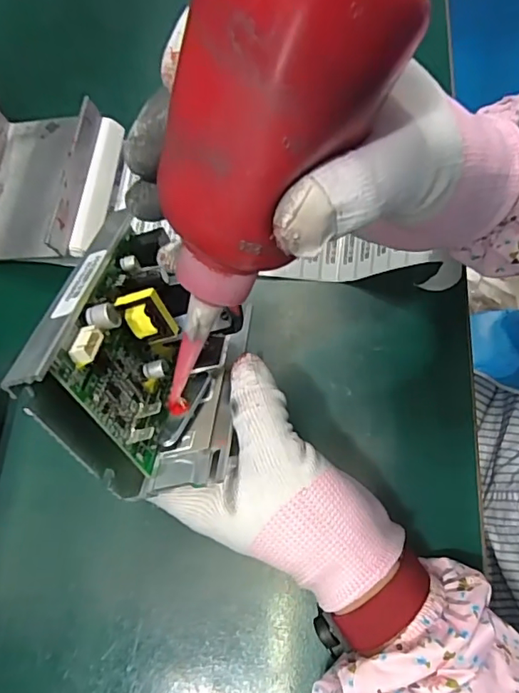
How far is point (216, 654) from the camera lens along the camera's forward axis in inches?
10.36

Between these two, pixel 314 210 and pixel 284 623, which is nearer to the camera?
pixel 314 210

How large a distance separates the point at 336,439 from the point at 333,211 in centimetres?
16.6

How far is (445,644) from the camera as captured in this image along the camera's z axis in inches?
7.28

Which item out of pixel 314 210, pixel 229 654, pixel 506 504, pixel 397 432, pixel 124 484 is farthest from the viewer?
pixel 506 504

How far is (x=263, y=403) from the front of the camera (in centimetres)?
23.1

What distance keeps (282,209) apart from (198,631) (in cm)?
22.9

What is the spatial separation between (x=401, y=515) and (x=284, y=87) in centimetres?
22.4

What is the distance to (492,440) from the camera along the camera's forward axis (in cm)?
42.9

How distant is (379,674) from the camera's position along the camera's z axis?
0.608ft

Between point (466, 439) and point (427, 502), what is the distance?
1.81 inches

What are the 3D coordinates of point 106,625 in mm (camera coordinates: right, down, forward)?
(-86, 159, 279)

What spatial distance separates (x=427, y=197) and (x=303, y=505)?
0.429ft

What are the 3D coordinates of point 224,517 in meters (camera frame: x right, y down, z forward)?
(-0.015, 0.078, 0.224)

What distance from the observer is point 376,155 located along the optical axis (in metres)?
0.182

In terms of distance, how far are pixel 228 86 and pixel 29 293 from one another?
10.36 inches

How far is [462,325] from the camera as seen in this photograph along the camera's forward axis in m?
0.320

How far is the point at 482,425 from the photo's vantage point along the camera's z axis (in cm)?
44.8

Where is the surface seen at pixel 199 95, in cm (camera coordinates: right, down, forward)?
(-1.5, -6.9, 16.5)

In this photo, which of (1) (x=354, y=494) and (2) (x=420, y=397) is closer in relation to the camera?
(1) (x=354, y=494)

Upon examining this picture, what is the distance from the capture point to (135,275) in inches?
10.31

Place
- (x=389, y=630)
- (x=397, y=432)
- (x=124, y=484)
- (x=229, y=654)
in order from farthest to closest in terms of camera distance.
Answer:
(x=397, y=432), (x=229, y=654), (x=124, y=484), (x=389, y=630)

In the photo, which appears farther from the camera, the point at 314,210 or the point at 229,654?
the point at 229,654
